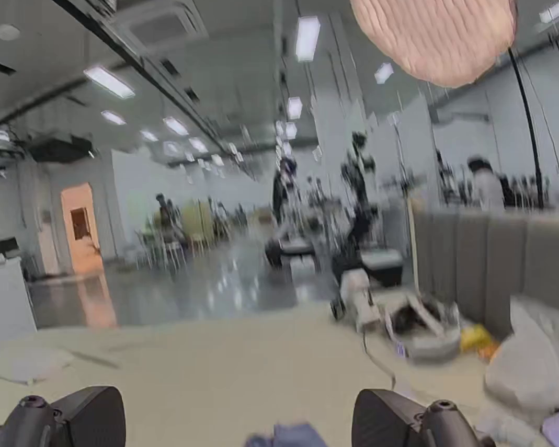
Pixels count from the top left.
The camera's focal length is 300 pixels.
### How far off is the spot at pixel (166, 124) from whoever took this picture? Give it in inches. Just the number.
290.2

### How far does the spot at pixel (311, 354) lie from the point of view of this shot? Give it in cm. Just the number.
83.3

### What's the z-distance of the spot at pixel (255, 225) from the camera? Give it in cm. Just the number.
740.3

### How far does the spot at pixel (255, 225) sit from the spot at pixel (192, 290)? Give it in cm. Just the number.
386.6

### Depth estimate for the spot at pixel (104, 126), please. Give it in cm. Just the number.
685.0

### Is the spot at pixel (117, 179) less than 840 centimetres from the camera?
Yes.

